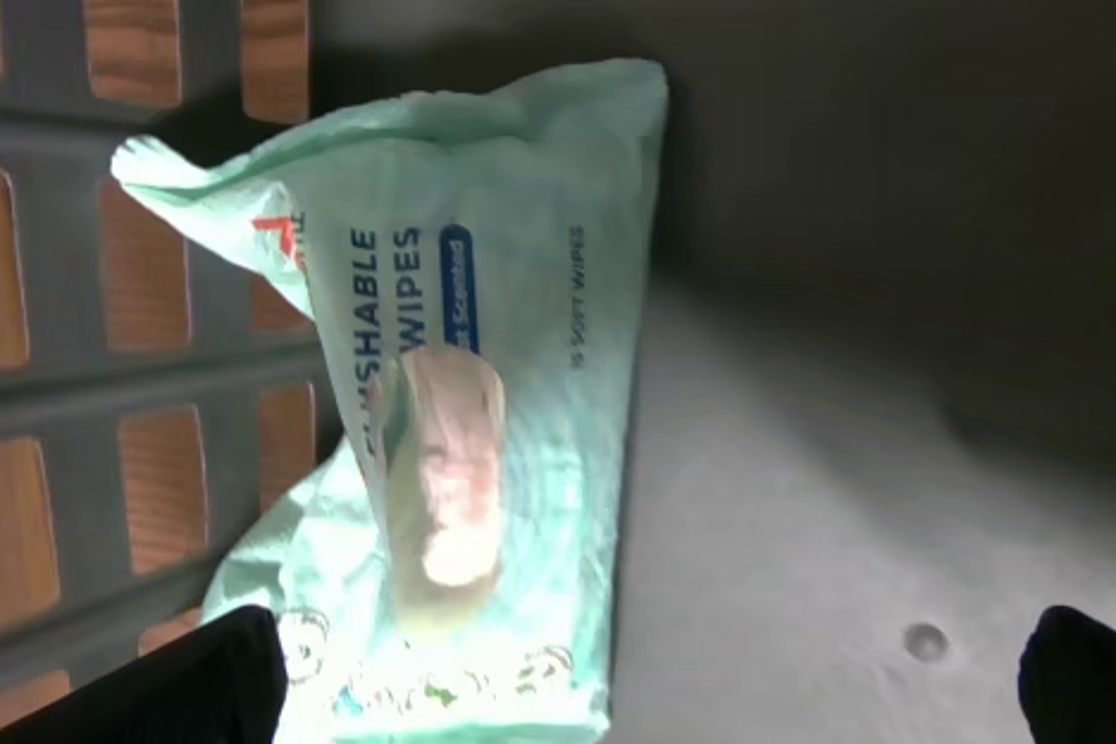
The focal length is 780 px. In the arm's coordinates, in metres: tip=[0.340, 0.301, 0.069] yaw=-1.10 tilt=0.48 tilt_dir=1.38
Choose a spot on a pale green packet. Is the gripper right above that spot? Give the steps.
Pale green packet: pixel (437, 215)
Where the gripper would land: (742, 523)
Gap right in the picture ≈ -0.037 m
Gap up in the picture ≈ 0.053 m
Picture right, in the arm's axes = (cos(yaw), sin(yaw)) = (cos(-1.10), sin(-1.10)) = (0.454, -0.891)
Picture up, in the arm's axes = (-sin(yaw), cos(yaw)) = (0.891, 0.454)
Move = gap right × picture right + gap up × picture up = -0.037 × (0.454, -0.891) + 0.053 × (0.891, 0.454) = (0.030, 0.057) m
New position = tip + move = (0.340, 0.301) + (0.030, 0.057) = (0.370, 0.358) m
Distance to move = √(0.030² + 0.057²) = 0.064 m
Lined up (within 0.02 m)? 0.064 ≥ 0.02, so no
